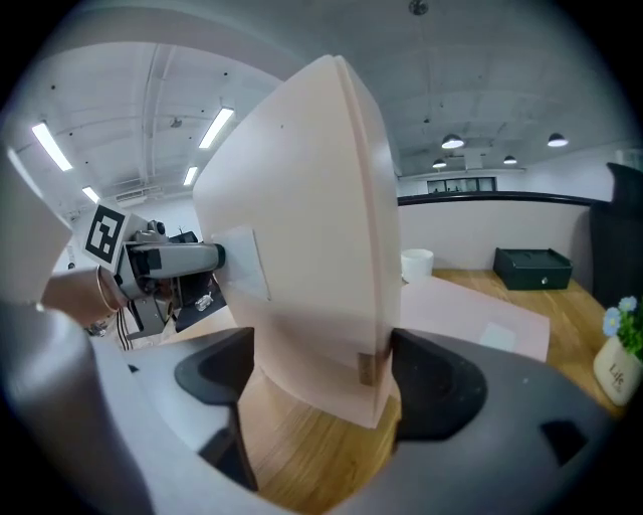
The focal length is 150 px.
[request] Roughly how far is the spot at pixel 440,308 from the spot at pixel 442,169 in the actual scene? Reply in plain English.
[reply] The vector from the spot at pixel 440,308 to the spot at pixel 442,169 has a length of 614.7 cm.
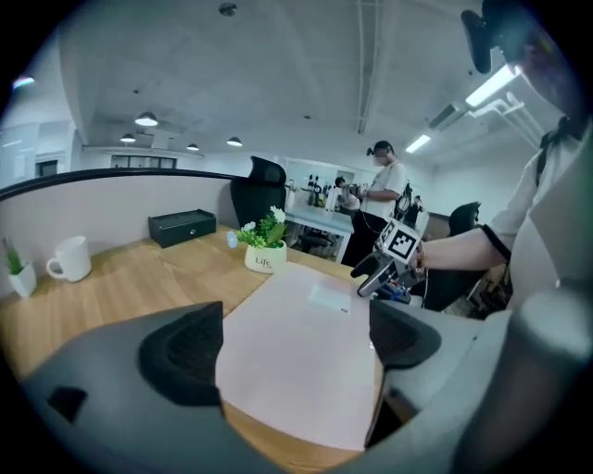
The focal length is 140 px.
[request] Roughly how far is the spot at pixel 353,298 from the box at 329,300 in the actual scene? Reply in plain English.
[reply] The vector from the spot at pixel 353,298 to the box at 329,300 has a length of 7.3 cm.
